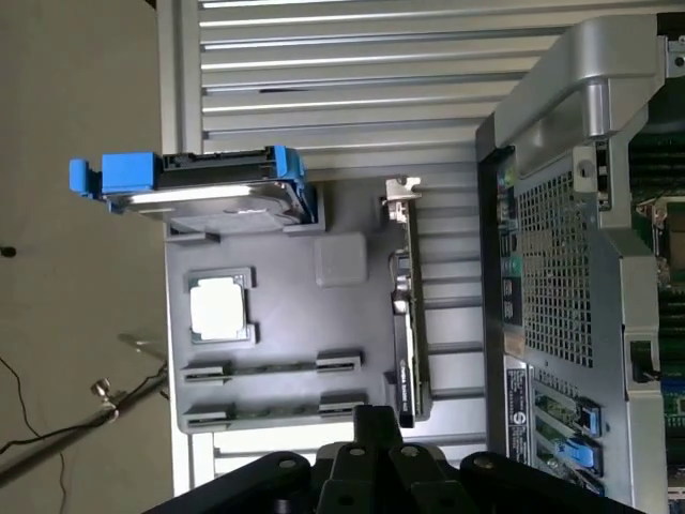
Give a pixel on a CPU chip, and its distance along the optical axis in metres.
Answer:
(219,308), 0.347 metres

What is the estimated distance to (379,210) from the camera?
361 mm

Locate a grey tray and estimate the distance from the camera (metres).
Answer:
[284,321], 0.359 metres

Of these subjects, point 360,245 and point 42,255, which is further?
point 42,255

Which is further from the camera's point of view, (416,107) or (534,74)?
(416,107)

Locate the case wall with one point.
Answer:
[557,269]

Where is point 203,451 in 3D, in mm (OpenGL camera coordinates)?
(-120, -164, -363)

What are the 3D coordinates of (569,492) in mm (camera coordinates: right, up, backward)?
(49, -49, -89)

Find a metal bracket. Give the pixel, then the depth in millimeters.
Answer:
(409, 311), 282 millimeters

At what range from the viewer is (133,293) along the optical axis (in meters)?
1.23

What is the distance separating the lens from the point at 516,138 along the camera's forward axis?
0.30m

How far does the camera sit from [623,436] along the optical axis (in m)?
0.20

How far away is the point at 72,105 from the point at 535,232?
144.3cm

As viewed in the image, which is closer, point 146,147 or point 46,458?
point 46,458

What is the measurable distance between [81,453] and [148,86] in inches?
43.56

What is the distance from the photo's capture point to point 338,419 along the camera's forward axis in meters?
0.35

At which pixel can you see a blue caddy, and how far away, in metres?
(213,192), 0.218 metres

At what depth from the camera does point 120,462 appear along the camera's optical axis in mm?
1212

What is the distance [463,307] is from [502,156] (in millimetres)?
130

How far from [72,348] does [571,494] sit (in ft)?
4.67

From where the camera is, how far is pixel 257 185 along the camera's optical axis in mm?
217

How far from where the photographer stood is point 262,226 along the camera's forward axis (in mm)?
318
